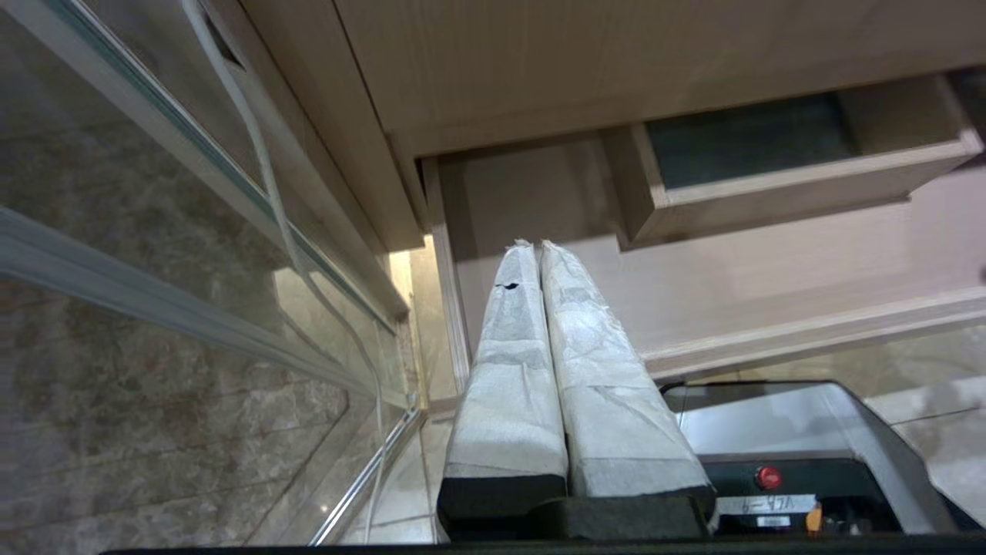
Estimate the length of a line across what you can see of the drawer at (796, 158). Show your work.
Real size ≈ 43.2 cm
Edges: (613, 189), (972, 129)
Size in pixels = √((972 - 613)² + (189 - 129)²) = 364 px
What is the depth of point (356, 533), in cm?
72.1
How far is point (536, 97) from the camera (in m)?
0.424
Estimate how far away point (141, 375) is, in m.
0.733
